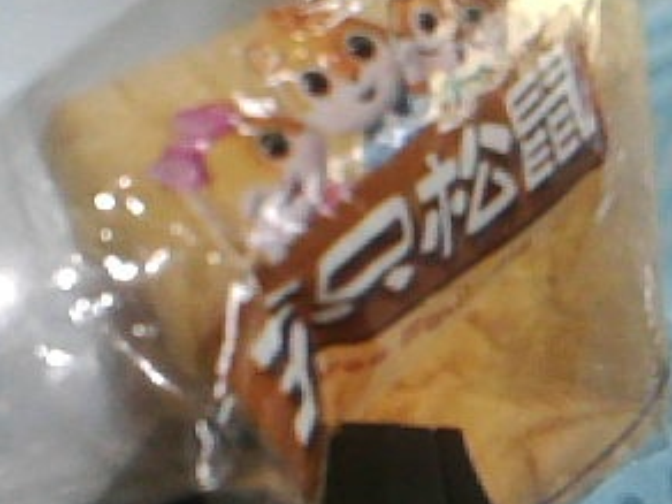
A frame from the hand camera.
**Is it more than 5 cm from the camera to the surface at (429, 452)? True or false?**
true

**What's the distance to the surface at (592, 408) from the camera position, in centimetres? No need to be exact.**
15 cm

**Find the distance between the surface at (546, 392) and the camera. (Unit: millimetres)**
143 mm

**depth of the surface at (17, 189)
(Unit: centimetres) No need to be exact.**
13 cm

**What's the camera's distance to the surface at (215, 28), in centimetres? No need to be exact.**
13 cm

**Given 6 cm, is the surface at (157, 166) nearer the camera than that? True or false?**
false

